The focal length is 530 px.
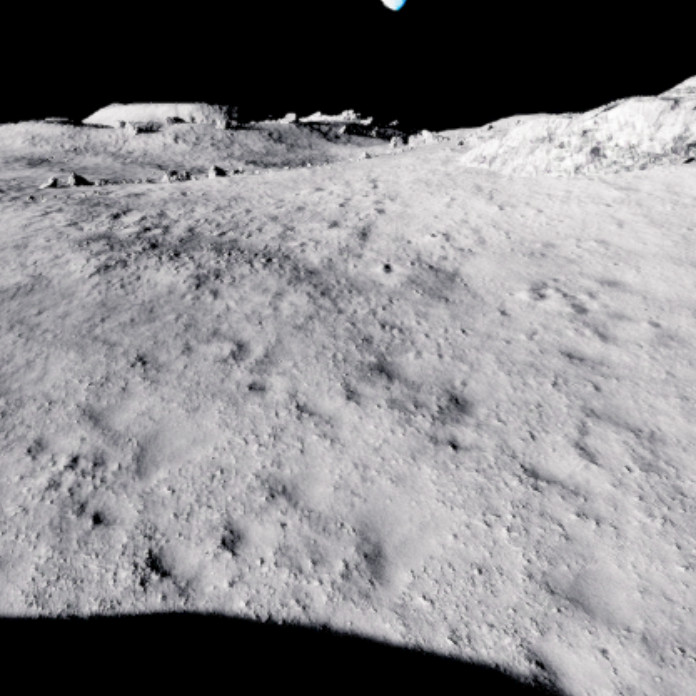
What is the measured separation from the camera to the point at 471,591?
658 cm

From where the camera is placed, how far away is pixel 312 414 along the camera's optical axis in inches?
389

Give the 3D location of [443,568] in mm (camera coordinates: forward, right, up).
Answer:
(6892, 1235, -2898)

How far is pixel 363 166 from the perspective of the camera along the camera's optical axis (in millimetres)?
37972

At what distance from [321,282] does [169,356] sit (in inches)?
229

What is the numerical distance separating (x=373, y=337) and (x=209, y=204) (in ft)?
68.5

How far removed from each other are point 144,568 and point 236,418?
3.54 meters

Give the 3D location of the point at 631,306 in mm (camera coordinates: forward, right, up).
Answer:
(13694, 6625, 891)

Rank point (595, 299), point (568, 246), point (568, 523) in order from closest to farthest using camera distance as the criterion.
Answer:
point (568, 523) → point (595, 299) → point (568, 246)

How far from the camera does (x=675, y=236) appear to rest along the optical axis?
17.3 metres

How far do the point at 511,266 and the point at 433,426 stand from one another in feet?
28.0

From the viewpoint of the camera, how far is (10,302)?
46.0ft

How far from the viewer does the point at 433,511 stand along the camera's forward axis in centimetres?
781

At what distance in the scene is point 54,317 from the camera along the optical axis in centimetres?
1326

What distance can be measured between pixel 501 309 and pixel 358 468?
7185 millimetres

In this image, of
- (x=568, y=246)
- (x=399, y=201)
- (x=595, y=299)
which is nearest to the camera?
(x=595, y=299)

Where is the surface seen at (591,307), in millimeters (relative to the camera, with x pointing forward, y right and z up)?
(13782, 5768, 871)

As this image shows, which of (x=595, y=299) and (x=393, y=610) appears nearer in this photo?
(x=393, y=610)

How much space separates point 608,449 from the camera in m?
9.12

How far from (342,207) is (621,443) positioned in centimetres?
1926

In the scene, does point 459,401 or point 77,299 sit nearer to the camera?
point 459,401

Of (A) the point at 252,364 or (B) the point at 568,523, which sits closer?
(B) the point at 568,523

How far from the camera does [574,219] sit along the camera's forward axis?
65.4 feet
